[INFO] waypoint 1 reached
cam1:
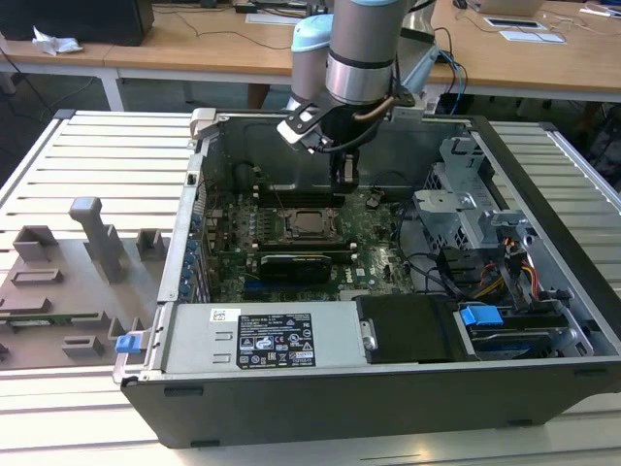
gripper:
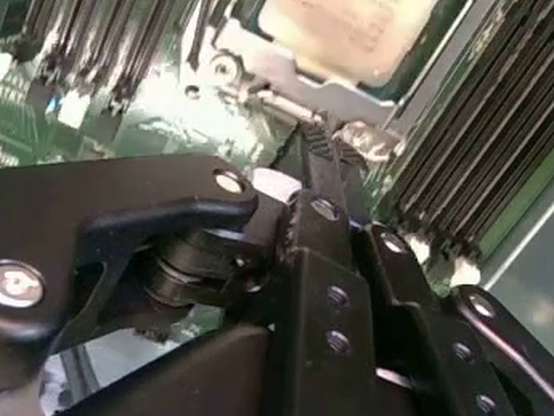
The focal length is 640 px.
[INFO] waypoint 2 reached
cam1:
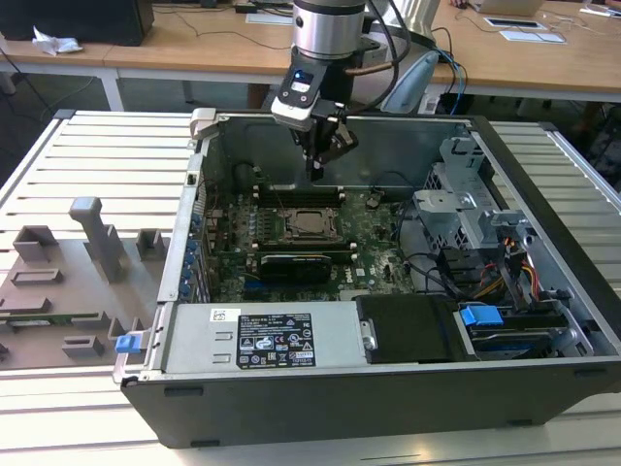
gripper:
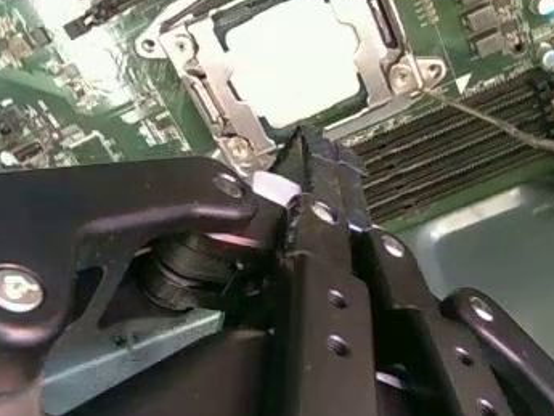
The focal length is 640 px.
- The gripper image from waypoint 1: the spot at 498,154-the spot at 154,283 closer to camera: The spot at 154,283.
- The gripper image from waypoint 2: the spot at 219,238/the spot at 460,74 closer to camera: The spot at 219,238.
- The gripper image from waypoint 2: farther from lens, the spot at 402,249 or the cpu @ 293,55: The cpu @ 293,55.
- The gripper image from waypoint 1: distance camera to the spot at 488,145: 204 millimeters.
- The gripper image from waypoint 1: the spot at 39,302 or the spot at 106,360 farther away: The spot at 106,360.
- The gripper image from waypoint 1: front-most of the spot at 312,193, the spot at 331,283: The spot at 331,283.
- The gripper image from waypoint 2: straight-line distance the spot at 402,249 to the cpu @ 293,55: 126 millimeters.
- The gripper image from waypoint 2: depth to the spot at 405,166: 263 millimeters.
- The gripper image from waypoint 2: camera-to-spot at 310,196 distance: 130 millimeters.
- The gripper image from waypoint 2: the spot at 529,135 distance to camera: 256 millimeters.
